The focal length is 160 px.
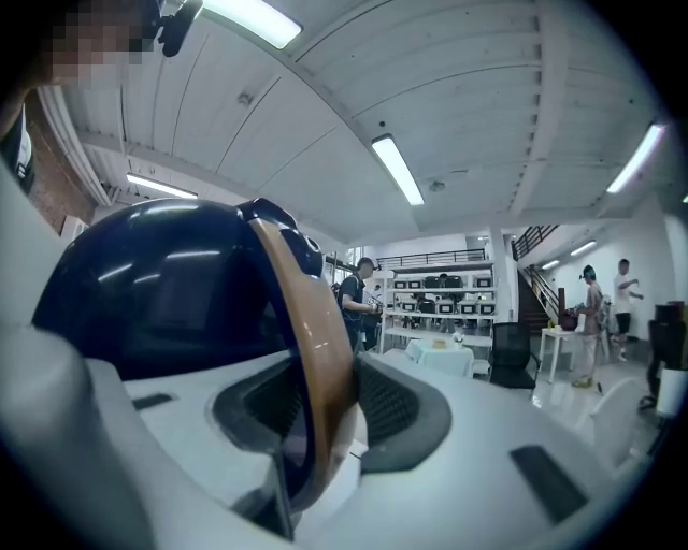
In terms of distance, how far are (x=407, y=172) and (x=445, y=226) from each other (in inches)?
82.78

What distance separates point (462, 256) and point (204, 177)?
9287 millimetres

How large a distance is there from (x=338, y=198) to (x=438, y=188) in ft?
5.012

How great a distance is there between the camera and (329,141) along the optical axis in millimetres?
1481

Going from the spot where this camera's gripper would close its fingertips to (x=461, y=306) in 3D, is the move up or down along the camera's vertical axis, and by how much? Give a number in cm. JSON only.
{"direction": "down", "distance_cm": 47.8}

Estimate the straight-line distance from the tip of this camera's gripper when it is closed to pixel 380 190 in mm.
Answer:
2614

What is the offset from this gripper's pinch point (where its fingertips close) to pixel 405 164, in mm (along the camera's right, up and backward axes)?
(682, 1105, -1221)

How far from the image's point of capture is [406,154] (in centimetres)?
154.0

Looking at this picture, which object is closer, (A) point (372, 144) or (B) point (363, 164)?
(A) point (372, 144)

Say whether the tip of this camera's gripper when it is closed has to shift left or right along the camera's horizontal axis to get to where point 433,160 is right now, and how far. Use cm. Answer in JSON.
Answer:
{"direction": "right", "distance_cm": 118.1}

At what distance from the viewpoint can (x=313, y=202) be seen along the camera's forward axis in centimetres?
271.4

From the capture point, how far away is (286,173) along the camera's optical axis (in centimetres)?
200.4

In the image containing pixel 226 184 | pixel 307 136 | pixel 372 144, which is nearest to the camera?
pixel 372 144

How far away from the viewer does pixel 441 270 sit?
264.7 centimetres

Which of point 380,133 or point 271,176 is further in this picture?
point 271,176

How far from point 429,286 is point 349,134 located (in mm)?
2491

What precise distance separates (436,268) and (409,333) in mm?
1253

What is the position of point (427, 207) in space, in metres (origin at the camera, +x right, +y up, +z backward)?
(1.611, 1.161, -2.531)

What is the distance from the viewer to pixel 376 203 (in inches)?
102.16

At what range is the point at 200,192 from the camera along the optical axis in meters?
2.211

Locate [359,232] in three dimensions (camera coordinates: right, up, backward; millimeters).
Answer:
(570, 993, -3838)

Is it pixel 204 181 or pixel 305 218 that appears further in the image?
pixel 305 218

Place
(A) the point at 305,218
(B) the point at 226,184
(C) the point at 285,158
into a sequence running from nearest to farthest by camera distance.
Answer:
(C) the point at 285,158 < (B) the point at 226,184 < (A) the point at 305,218

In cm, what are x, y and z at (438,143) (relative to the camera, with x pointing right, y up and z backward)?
(109.9, 140.4, -129.7)

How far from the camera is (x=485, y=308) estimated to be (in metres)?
1.930

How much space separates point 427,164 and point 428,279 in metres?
1.802

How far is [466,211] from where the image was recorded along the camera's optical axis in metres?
2.373
